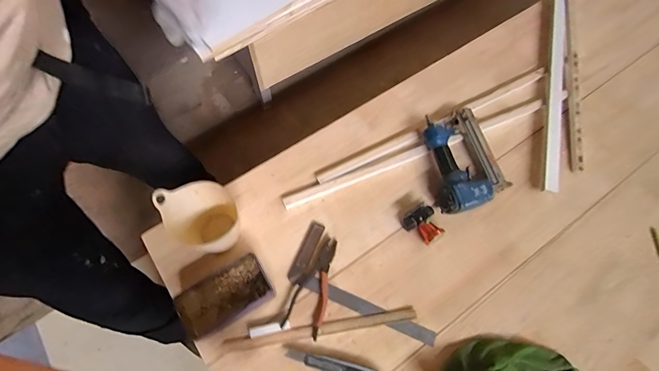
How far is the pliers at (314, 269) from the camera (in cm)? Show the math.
Opposite edges: (328, 235), (314, 340)
Actual size across the line of sight ≈ 20.9 cm
Apparent size = √((328 − 314)² + (340 − 235)²) = 106 px
Focal length ≈ 350 px
Distance = focal length × actual size / apparent size = 350 × 20.9 / 106 = 69.0 cm
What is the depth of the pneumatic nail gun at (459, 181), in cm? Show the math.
Opposite edges: (457, 110), (477, 207)
Actual size across the line of sight ≈ 21.9 cm
Apparent size = √((477 − 457)² + (207 − 110)²) = 99 px
Distance = focal length × actual size / apparent size = 350 × 21.9 / 99 = 77.4 cm
